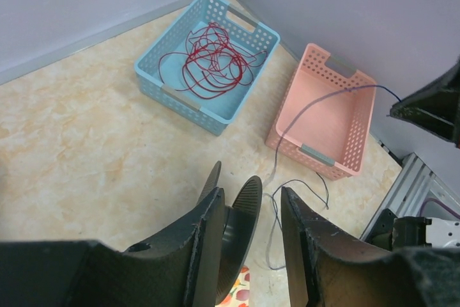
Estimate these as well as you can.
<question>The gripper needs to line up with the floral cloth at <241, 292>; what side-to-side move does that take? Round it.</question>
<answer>Left: 2 centimeters.</answer>
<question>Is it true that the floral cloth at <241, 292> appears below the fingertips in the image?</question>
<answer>Yes.</answer>
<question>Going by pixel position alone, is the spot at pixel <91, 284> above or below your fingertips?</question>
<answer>Below.</answer>
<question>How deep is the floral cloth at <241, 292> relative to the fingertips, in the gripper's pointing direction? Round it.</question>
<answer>4 centimeters.</answer>
